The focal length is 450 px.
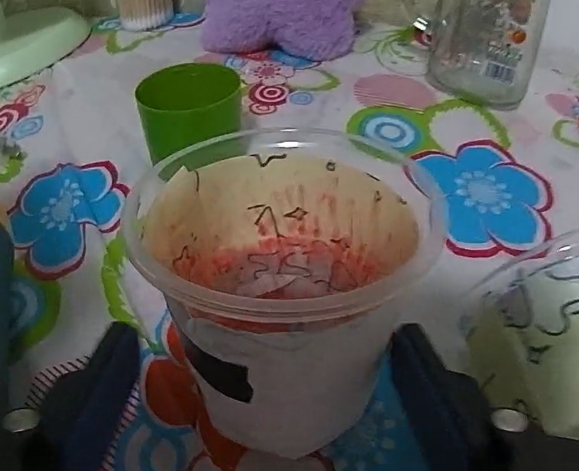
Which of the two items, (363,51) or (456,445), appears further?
(363,51)

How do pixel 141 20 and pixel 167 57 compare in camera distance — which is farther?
pixel 141 20

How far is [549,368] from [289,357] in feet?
0.21

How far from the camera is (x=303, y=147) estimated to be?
0.13 metres

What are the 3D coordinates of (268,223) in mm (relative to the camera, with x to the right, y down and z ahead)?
(-6, -4, 139)

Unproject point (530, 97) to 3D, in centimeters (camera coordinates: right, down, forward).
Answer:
(18.4, -10.1, 29.1)

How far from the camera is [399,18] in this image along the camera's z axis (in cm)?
37.5

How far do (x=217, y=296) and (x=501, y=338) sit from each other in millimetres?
76

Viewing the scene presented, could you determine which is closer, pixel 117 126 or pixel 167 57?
pixel 117 126

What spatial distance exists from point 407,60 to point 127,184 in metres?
0.23

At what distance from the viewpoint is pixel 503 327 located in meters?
0.11

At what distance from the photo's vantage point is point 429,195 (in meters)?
0.11

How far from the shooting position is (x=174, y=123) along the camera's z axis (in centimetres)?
18.9

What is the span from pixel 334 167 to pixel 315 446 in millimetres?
85

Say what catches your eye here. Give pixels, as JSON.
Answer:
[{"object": "black-labelled cup", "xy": [279, 294]}]

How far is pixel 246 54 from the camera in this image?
32.6 centimetres

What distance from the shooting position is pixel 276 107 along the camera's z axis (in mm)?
269

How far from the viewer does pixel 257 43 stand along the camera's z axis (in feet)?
1.04
